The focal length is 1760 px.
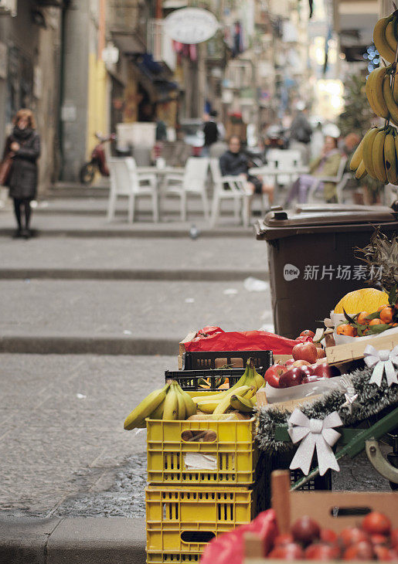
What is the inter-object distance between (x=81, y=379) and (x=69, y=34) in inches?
1327

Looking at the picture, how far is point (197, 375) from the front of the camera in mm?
6955

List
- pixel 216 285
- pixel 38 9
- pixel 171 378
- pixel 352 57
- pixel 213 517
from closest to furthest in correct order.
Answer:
pixel 213 517
pixel 171 378
pixel 216 285
pixel 38 9
pixel 352 57

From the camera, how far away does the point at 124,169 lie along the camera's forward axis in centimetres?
2920

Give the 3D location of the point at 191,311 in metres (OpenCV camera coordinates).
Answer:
(-0.08, 0.29, 17.05)

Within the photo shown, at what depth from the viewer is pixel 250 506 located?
18.3ft

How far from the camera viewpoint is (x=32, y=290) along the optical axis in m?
19.4

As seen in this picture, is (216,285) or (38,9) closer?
(216,285)

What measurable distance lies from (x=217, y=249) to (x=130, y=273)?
12.1 feet

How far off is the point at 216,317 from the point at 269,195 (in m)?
14.7

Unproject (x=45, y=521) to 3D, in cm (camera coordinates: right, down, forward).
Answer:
(-66, 103, 757)

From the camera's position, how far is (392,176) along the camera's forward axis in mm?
8227

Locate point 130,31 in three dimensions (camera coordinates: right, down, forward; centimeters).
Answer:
(-202, -736, 5148)

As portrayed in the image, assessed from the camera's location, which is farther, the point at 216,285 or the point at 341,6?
the point at 341,6

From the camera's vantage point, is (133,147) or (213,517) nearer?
(213,517)

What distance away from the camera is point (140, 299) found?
18499 millimetres

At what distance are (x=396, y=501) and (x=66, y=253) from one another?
19768 mm

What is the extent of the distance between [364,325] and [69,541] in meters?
1.54

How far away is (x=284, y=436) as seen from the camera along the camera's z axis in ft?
19.1

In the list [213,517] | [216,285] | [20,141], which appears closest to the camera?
[213,517]

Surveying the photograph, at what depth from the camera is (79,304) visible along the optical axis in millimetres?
17857

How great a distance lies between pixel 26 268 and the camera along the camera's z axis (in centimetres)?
2096

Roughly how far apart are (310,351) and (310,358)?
0.02m
